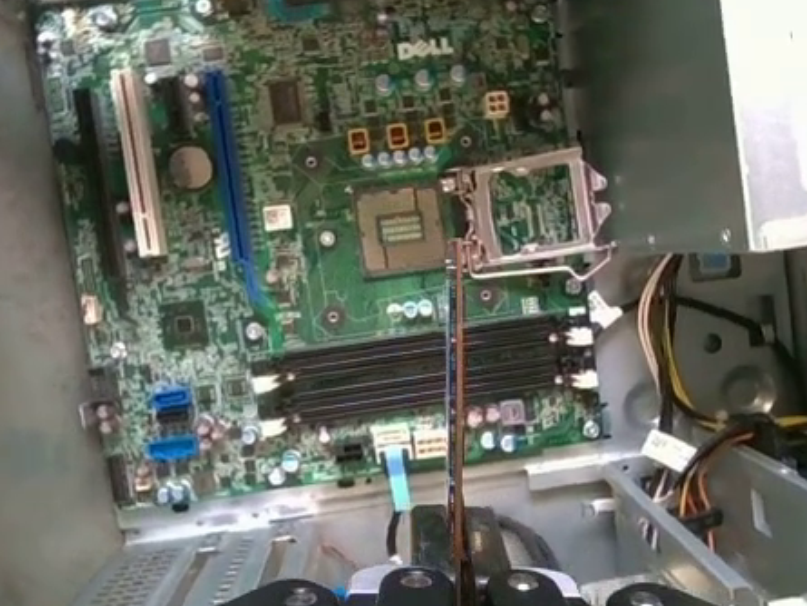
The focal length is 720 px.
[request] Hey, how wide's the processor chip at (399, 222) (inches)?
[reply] about 1.6 in
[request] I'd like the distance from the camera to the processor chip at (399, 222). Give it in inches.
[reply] about 13.6 in
